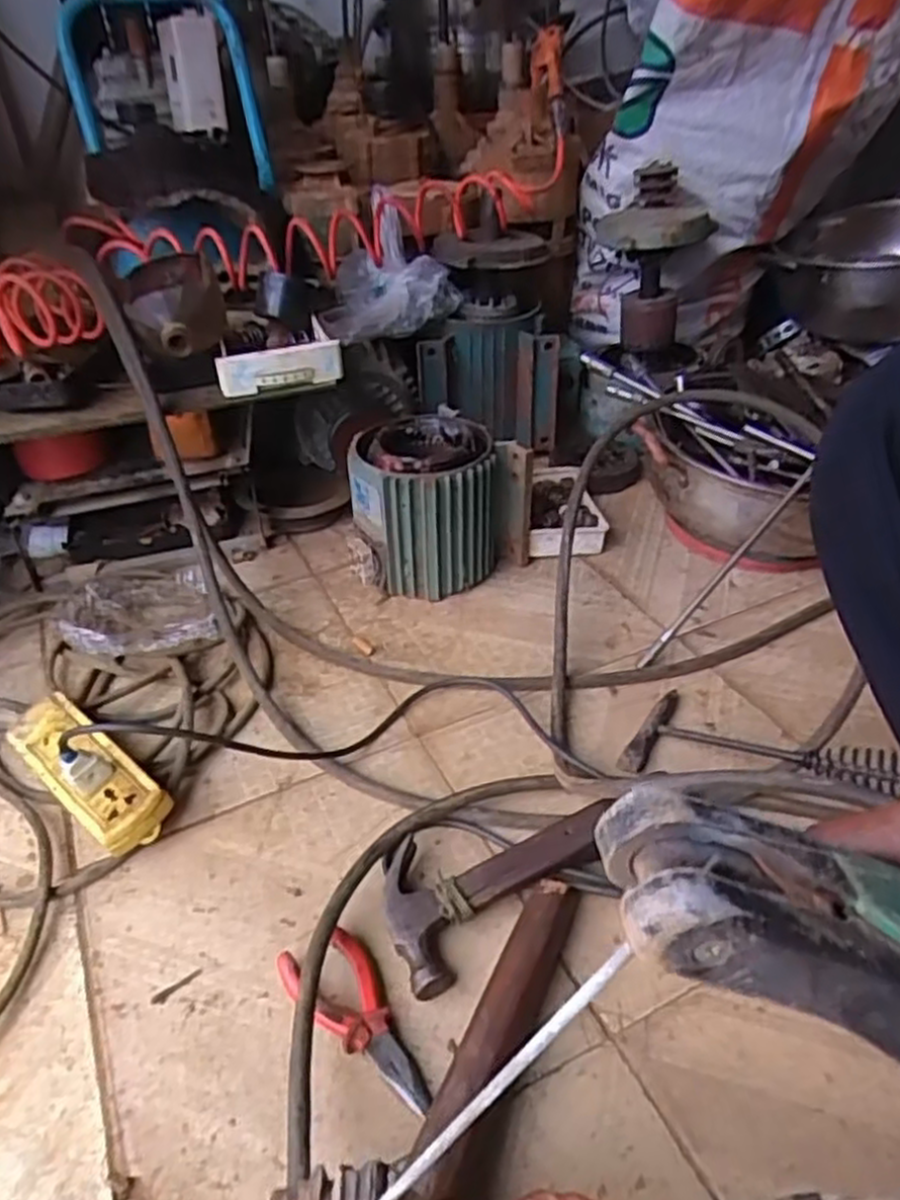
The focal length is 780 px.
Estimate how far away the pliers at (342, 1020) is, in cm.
50.0
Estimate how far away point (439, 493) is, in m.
0.810
